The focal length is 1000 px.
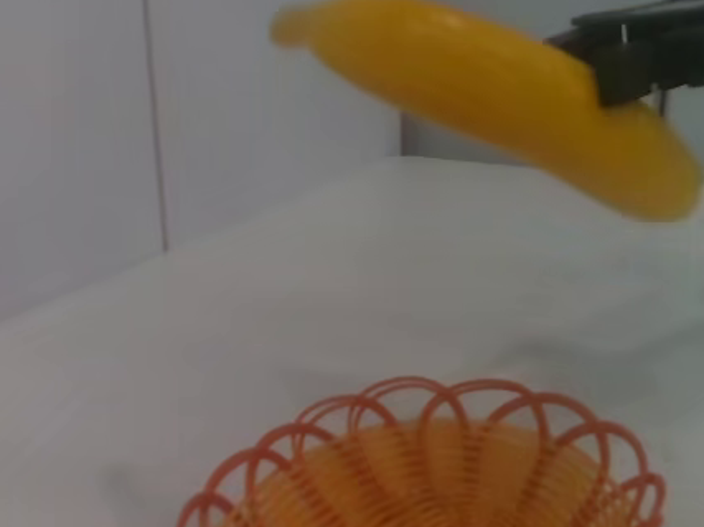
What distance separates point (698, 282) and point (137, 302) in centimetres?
37.4

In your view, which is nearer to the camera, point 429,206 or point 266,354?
point 266,354

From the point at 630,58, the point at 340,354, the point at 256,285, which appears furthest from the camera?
the point at 256,285

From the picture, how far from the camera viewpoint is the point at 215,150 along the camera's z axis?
800mm

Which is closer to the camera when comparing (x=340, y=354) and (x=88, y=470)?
(x=88, y=470)

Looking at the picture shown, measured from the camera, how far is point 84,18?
65.1 cm

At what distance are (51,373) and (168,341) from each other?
0.074m

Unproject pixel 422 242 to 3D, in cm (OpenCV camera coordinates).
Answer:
(5.5, -1.6, 78.3)

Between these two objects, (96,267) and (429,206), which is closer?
(96,267)

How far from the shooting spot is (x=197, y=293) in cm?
68.0

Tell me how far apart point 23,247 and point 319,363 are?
0.705ft

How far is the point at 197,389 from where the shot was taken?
0.536m

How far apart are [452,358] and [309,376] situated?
84mm

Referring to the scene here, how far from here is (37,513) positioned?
1.389 feet

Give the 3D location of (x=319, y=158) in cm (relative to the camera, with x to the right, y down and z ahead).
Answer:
(-3.1, -9.9, 94.9)

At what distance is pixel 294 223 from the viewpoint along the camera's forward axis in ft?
2.754

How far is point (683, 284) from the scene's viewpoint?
684 mm

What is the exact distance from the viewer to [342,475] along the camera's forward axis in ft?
1.262

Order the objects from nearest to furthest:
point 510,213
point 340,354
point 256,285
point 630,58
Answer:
point 630,58, point 340,354, point 256,285, point 510,213

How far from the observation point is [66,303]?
2.181 feet

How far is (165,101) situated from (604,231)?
354 mm

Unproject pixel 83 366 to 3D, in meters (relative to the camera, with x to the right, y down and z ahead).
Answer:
(-0.153, 0.059, 0.568)

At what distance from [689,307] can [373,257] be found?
0.223 meters
